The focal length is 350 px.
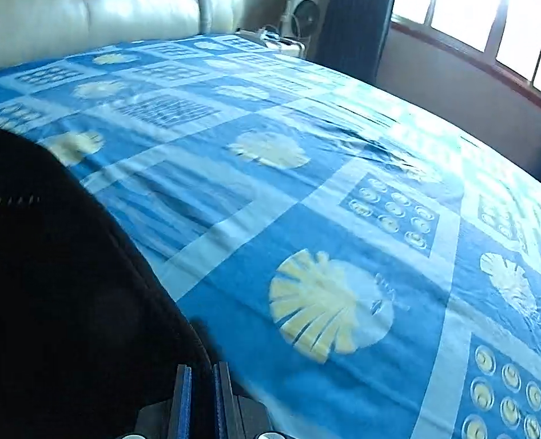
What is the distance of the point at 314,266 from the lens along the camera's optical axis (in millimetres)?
359

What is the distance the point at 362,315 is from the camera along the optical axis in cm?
32.1

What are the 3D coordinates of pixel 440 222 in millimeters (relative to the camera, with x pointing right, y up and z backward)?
(279, 7, -531)

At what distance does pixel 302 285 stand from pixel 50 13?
44.10 inches

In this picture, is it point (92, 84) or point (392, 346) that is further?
point (92, 84)

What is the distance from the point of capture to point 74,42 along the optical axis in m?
0.94

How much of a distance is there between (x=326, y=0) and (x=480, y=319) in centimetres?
289.1

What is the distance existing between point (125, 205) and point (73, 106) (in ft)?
1.28

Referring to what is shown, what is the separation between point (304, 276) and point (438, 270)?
0.21 meters

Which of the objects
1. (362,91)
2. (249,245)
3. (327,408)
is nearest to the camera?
(327,408)

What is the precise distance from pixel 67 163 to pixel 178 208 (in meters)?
0.19

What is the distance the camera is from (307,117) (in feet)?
2.50

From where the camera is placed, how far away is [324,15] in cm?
256.0

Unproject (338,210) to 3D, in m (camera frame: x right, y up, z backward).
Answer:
(0.091, 0.014, -0.465)

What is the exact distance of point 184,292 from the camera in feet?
0.95

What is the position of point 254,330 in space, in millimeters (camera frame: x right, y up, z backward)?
(-12, -89, -275)

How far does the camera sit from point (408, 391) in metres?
0.26

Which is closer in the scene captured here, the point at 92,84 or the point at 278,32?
the point at 92,84

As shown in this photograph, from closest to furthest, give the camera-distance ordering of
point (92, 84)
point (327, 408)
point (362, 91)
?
point (327, 408) < point (92, 84) < point (362, 91)

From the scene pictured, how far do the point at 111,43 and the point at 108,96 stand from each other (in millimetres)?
603

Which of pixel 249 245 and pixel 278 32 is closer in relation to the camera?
pixel 249 245

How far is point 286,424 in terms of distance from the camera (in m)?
0.22

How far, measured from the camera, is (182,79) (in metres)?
0.85
